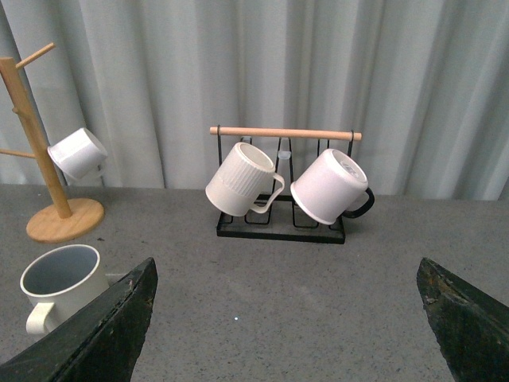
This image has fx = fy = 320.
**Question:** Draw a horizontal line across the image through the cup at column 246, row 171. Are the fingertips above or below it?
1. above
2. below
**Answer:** 2.

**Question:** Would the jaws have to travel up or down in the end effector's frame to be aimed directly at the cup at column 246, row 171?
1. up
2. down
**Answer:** 2.

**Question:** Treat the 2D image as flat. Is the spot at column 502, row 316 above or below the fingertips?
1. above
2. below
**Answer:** 2.

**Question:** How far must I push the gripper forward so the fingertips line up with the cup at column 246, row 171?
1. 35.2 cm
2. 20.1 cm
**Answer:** 1.

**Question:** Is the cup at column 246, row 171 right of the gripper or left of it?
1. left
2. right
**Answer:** 1.

